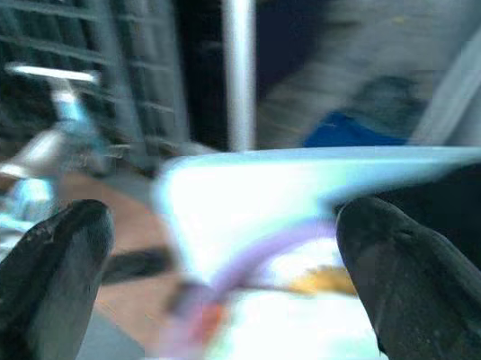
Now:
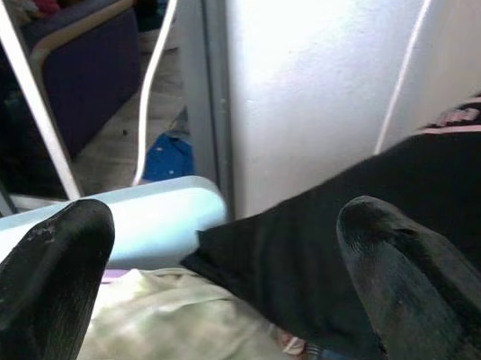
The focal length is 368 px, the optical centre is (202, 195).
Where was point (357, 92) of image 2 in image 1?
out of view
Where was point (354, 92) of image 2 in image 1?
out of view
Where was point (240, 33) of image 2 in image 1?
out of view
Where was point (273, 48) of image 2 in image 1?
out of view
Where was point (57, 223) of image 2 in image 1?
on the gripper
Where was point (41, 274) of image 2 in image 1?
on the gripper
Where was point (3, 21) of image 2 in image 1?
out of view
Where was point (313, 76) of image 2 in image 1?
out of view
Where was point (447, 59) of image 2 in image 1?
out of view
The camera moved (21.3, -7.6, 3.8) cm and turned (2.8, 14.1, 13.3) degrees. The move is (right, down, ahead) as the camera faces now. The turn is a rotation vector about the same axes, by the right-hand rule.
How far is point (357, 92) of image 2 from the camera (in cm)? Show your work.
Match in image 1: out of view, so can't triangulate
Depth ~ 63.5 cm
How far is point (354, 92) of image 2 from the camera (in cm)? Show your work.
Match in image 1: out of view, so can't triangulate
Depth ~ 63.7 cm
